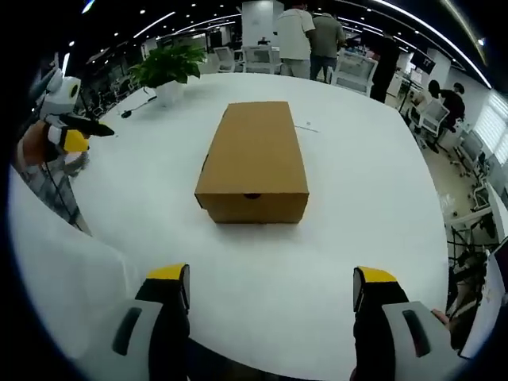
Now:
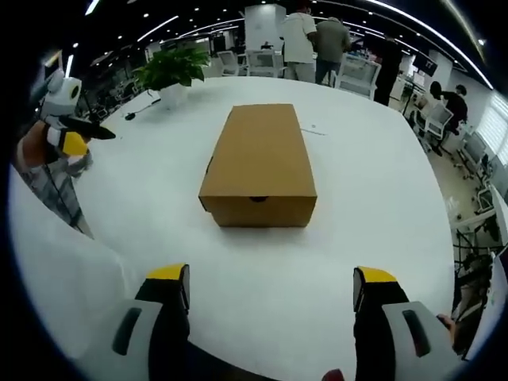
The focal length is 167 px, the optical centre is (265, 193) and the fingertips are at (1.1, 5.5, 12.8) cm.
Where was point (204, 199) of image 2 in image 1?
[200, 196]
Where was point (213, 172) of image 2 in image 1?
[208, 170]
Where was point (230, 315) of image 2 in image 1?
[228, 311]
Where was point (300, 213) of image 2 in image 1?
[293, 210]
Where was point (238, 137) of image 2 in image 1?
[233, 135]
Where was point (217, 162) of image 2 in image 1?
[212, 160]
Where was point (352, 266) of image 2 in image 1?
[352, 266]
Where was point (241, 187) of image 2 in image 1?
[236, 185]
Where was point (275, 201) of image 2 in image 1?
[269, 198]
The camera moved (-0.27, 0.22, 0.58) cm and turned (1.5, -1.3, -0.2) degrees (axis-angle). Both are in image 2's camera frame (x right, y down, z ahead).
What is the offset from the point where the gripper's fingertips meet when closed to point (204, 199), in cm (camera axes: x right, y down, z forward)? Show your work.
In image 1: (200, 196)
Lens distortion: small
Corrected for the turn = (200, 196) rotated by (-1.5, 1.3, 0.2) degrees = (204, 200)
Shift in y = 200 − 199 = 1 px, too small to triangulate
Depth ≈ 21.3 cm
Right of the camera ≈ -8.1 cm
Down from the camera ≈ 0.8 cm
Offset = (right, down, depth) − fingertips = (-8.1, 0.8, 21.3) − (1.1, 5.5, 12.8) = (-9.2, -4.7, 8.5) cm
Would closing now pinch that exact spot? no
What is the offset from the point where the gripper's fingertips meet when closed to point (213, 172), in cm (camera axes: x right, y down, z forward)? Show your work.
In image 1: (208, 170)
Lens distortion: small
Corrected for the turn = (208, 170) rotated by (-1.5, 1.3, 0.2) degrees = (212, 174)
Shift in y = 174 − 172 = 2 px, too small to triangulate
Depth ≈ 23.4 cm
Right of the camera ≈ -7.6 cm
Down from the camera ≈ -3.0 cm
Offset = (right, down, depth) − fingertips = (-7.6, -3.0, 23.4) − (1.1, 5.5, 12.8) = (-8.7, -8.5, 10.6) cm
Would closing now pinch that exact spot? no
